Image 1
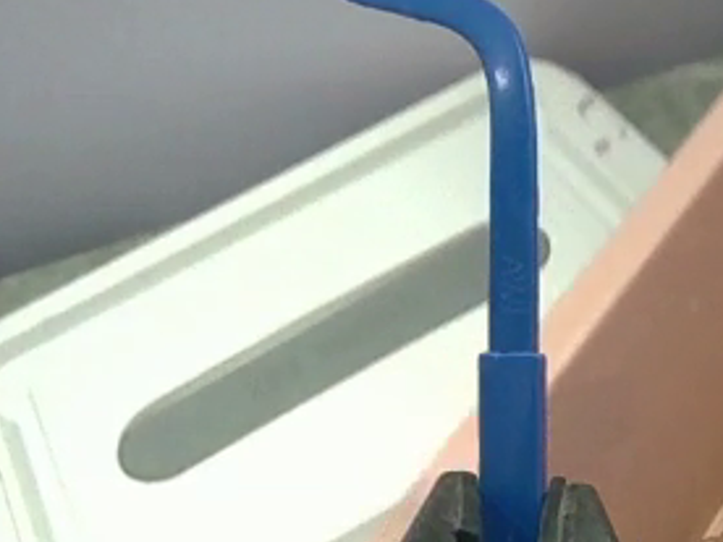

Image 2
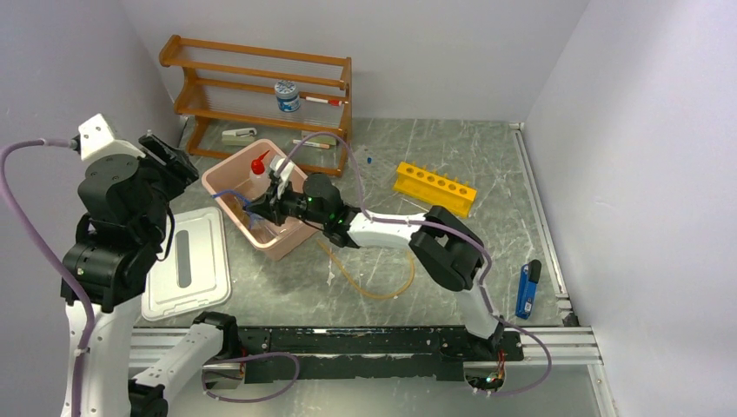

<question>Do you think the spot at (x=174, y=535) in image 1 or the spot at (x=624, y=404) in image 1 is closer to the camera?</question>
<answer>the spot at (x=624, y=404) in image 1</answer>
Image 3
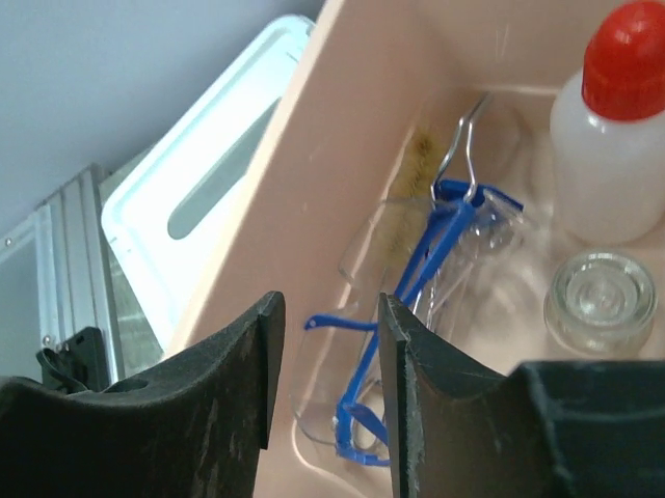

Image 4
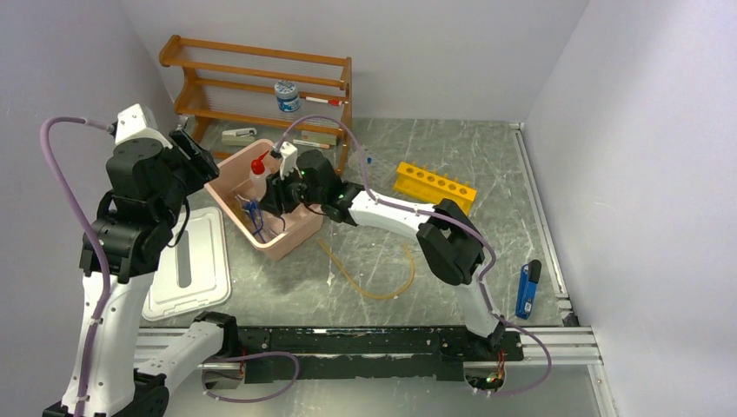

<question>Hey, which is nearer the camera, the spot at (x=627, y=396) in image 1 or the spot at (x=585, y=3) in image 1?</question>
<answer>the spot at (x=627, y=396) in image 1</answer>
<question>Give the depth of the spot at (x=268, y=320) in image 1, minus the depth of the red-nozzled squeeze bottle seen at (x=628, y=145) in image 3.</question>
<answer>26.3 cm</answer>
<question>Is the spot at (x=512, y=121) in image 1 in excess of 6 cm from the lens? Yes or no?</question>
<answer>yes</answer>
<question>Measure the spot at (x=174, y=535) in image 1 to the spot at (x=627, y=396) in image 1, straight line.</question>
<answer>19.7 cm</answer>
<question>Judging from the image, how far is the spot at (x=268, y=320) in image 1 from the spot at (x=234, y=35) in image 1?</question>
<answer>12.9 cm</answer>
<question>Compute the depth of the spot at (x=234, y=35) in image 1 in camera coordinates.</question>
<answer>49.3 cm</answer>
